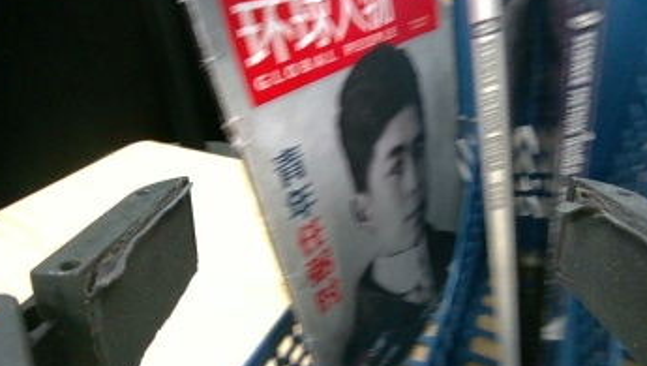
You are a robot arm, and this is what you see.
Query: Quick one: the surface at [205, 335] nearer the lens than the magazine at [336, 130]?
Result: no
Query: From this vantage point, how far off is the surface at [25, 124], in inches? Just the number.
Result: 54.2
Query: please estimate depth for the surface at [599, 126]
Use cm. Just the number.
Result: 28.4
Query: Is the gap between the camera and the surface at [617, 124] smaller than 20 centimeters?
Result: no
